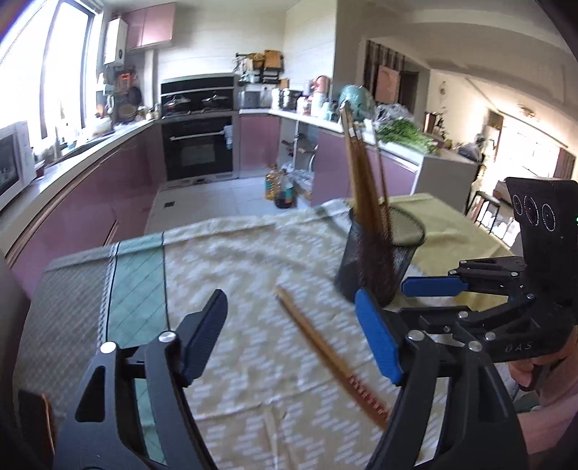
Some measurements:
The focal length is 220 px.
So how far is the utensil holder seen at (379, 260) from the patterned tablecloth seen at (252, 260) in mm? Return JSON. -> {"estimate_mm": 163}
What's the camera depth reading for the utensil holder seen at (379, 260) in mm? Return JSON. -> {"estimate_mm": 197}
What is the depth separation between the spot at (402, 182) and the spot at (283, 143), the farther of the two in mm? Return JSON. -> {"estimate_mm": 1200}
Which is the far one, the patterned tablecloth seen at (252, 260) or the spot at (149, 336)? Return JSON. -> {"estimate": "patterned tablecloth seen at (252, 260)"}
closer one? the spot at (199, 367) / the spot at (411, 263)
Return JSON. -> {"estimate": "spot at (199, 367)"}
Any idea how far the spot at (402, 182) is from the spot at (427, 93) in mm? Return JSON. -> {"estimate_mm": 4228}
